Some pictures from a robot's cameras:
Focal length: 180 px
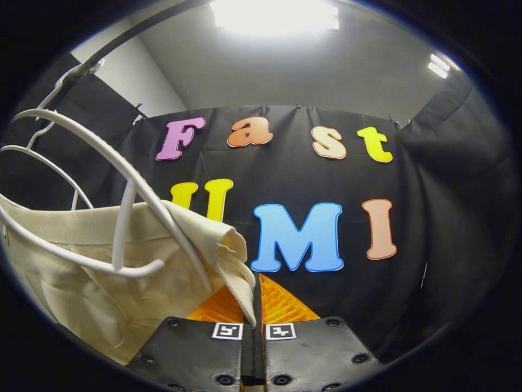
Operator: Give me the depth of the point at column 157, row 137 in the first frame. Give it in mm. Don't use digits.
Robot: eight hundred sixty-eight millimetres
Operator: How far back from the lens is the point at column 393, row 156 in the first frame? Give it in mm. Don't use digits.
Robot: seven hundred twenty millimetres
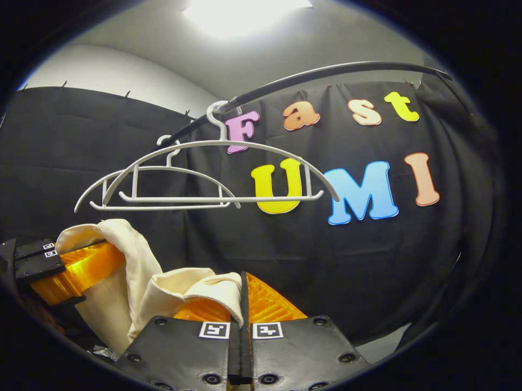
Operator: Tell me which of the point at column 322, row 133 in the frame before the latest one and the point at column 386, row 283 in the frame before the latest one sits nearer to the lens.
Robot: the point at column 386, row 283 in the frame before the latest one
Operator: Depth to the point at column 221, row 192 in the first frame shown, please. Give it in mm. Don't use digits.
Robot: seven hundred nineteen millimetres
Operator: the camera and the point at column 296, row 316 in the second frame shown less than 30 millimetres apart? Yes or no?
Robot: no
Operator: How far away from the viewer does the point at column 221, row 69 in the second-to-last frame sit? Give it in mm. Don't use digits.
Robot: one thousand four hundred fifty millimetres
